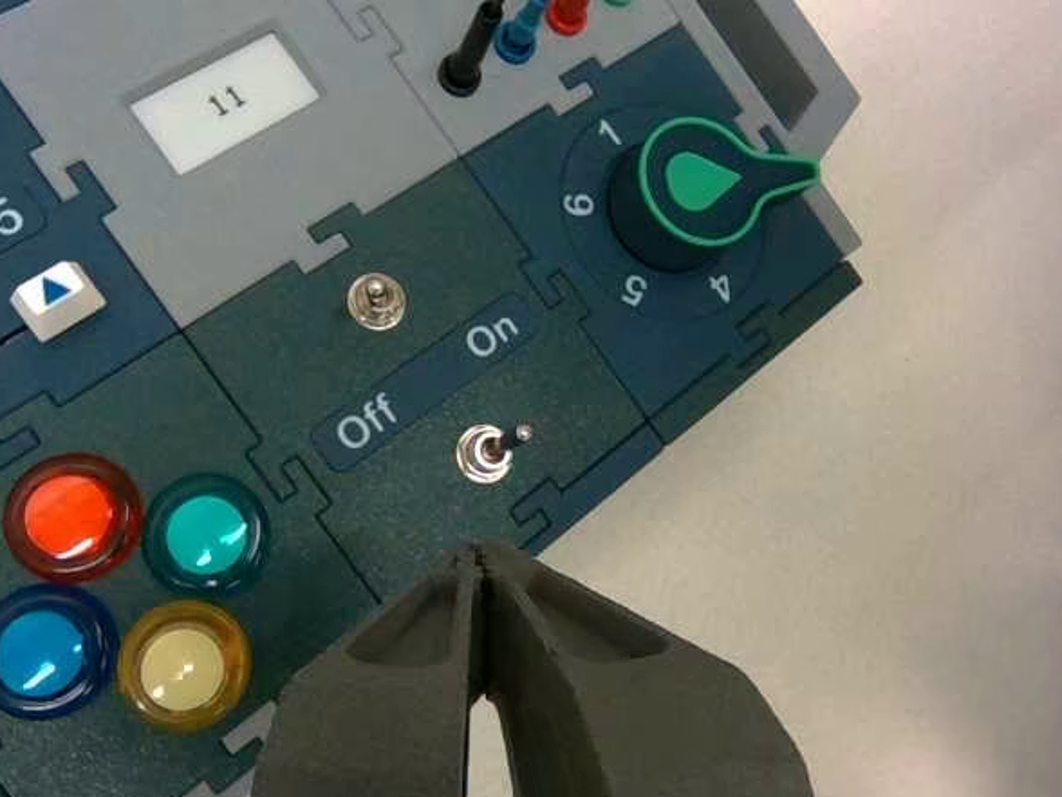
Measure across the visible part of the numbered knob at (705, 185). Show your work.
Physical size ≈ 4.3 cm
Edges: (660, 125), (744, 236)
Size in the image = √((744 - 660)² + (236 - 125)²) = 139 px
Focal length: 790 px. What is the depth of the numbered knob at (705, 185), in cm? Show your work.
Distance from the camera = focal length · physical size / size in the image = 790 · 4.3 / 139 = 24.4 cm
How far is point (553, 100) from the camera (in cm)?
25.5
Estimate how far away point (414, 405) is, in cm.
22.8
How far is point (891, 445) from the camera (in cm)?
36.3
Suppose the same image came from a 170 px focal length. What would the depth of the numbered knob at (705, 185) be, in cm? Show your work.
Distance from the camera = focal length · physical size / size in the image = 170 · 4.3 / 139 = 5.3 cm
